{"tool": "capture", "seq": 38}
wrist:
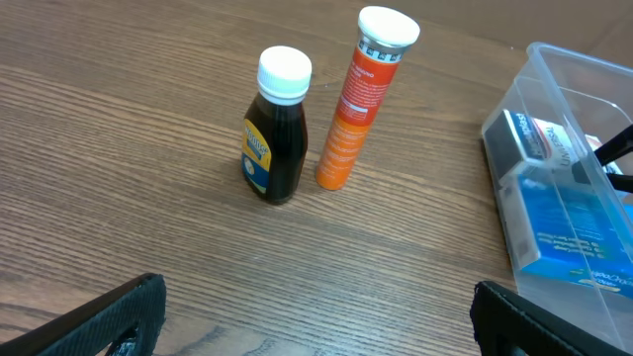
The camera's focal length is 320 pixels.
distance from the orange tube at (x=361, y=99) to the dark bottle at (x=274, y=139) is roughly 59 millimetres
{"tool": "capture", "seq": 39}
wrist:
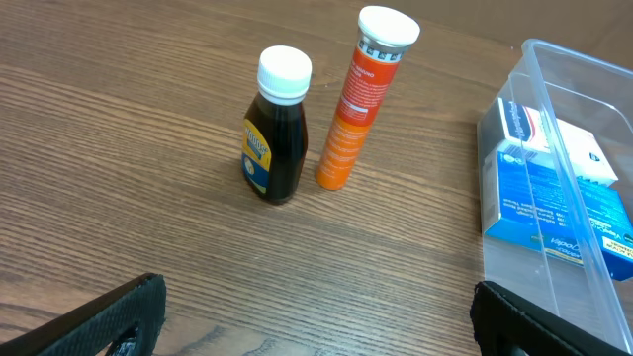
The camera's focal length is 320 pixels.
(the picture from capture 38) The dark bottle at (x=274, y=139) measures 40 millimetres across.
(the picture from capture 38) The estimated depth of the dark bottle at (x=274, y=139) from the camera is 201 millimetres.
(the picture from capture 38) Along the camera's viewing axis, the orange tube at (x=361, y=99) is 199 millimetres out.
